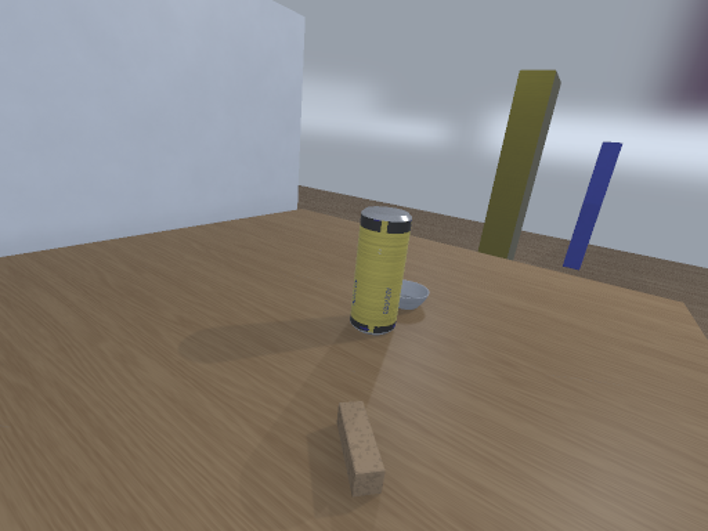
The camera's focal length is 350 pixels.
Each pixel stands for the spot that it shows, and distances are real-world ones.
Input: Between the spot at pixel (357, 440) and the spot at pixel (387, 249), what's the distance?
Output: approx. 7.1 inches
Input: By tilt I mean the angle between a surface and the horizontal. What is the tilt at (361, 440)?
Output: approx. 0°
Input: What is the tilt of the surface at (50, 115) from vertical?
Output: approx. 0°
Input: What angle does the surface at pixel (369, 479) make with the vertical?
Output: approx. 1°
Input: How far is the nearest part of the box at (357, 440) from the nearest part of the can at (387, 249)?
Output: approx. 4.8 inches
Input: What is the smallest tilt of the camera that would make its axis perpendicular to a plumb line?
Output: approx. 20°
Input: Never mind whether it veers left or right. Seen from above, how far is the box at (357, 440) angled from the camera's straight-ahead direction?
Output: approx. 14°
